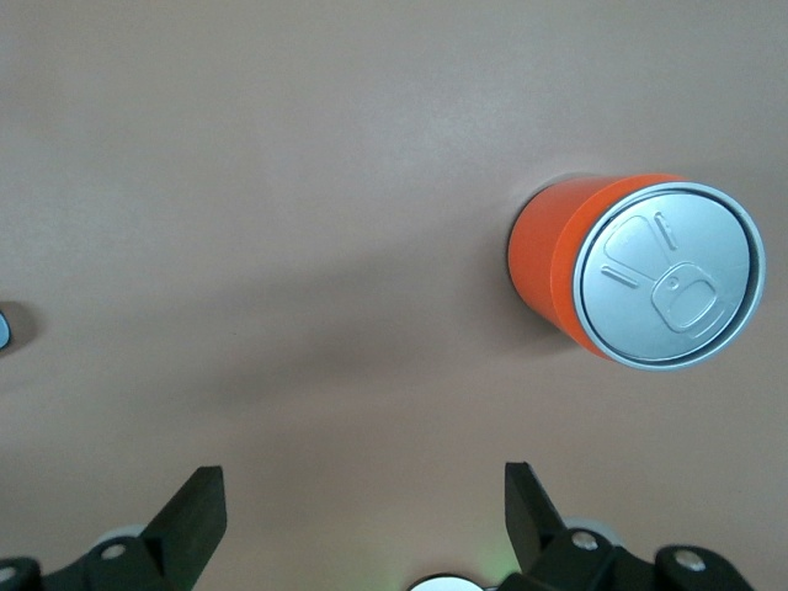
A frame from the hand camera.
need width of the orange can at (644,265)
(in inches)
6.4 in
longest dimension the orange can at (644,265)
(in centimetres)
24.8 cm
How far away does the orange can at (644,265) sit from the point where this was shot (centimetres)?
40.5 cm
